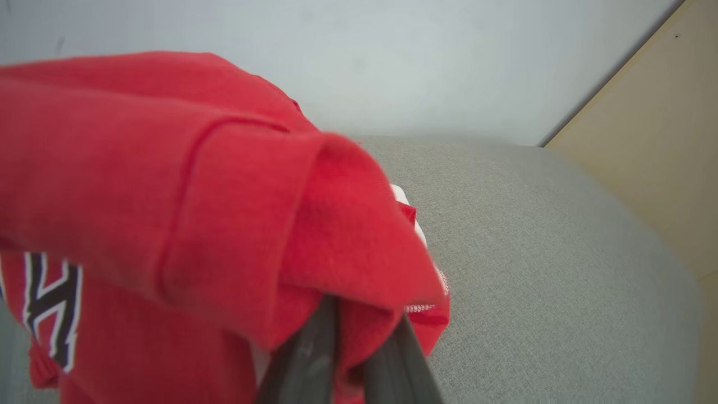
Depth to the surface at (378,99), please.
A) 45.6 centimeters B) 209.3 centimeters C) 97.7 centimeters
A
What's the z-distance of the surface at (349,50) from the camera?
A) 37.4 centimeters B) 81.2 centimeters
A
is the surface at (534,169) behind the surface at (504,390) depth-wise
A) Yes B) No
A
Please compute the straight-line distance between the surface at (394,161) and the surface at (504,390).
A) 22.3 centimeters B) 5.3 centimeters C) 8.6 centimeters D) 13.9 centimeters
A
